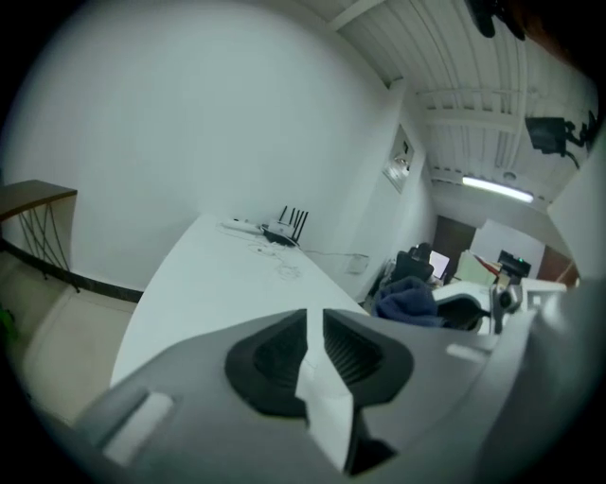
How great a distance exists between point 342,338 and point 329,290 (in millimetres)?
440

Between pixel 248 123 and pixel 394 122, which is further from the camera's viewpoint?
pixel 394 122

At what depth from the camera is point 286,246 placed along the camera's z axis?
2.644ft

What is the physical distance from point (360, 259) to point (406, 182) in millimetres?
1004

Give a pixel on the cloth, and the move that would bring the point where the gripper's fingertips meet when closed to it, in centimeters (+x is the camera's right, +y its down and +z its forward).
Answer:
[406, 300], offset (10.2, 1.4, 2.3)

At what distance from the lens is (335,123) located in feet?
3.02

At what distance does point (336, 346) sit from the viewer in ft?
0.29

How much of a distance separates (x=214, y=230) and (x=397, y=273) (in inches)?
76.42

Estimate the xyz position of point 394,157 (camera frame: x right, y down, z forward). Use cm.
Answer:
(78.7, -75.4, 107.2)

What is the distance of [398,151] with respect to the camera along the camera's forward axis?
107.2cm

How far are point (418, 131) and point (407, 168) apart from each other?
0.56 metres

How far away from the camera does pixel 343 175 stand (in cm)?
113.7

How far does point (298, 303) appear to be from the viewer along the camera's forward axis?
371 millimetres

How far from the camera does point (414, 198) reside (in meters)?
1.91

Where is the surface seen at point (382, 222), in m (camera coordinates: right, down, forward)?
(0.740, -0.174, 1.320)

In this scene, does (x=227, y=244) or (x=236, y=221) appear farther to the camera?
(x=236, y=221)

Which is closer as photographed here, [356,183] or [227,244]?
[227,244]

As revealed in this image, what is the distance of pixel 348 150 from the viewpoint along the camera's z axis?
3.515 ft
